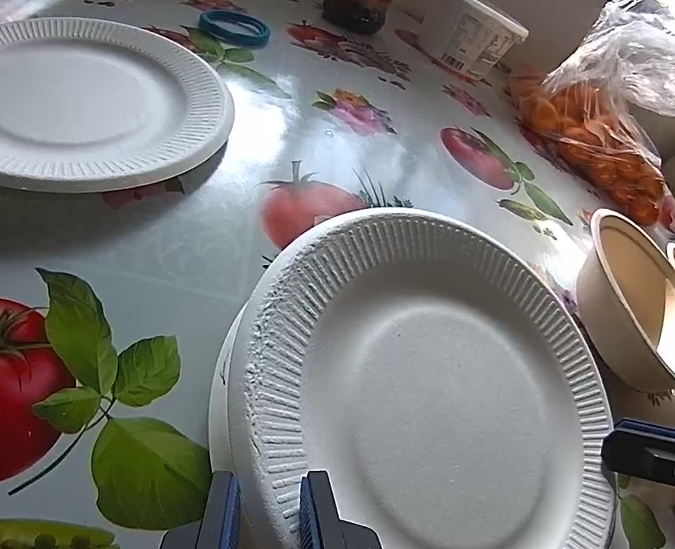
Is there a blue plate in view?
Nope.
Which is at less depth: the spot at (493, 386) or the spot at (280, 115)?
The spot at (493, 386).
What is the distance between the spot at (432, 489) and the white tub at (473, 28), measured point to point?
469 millimeters.
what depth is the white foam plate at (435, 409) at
174 millimeters.
